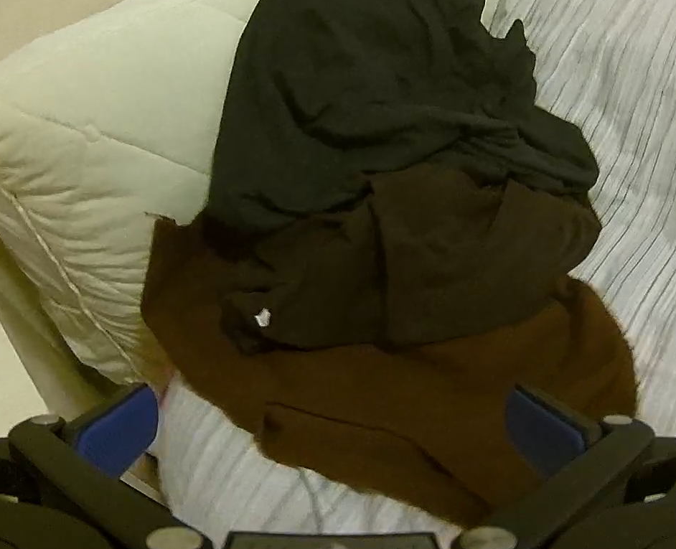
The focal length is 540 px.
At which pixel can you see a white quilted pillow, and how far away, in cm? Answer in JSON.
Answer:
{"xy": [77, 118], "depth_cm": 41.7}

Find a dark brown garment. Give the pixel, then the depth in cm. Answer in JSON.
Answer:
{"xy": [435, 261], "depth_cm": 44.6}

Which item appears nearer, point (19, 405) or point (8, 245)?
point (19, 405)

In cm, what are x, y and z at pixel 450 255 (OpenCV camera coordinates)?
(9.4, -1.6, 45.0)

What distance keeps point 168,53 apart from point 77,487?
1.499 feet

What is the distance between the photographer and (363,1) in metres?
0.540

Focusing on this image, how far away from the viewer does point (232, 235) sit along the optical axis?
1.612 feet

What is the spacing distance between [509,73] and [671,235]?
28.4 centimetres

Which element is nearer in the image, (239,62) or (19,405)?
(19,405)

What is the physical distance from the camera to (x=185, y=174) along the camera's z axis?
47.7 centimetres

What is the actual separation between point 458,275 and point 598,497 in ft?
1.240

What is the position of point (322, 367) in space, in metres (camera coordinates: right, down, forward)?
(-0.012, 0.075, 0.435)

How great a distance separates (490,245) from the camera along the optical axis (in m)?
0.457

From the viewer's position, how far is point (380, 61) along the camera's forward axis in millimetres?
545

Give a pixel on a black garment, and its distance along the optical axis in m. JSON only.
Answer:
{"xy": [378, 67], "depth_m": 0.539}

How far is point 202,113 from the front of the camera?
1.553ft

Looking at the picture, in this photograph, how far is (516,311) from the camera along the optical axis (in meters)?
0.440

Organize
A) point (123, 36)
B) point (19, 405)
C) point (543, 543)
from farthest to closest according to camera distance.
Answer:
point (123, 36) > point (19, 405) > point (543, 543)

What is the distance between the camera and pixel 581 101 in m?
0.599

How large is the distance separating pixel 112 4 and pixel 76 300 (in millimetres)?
309
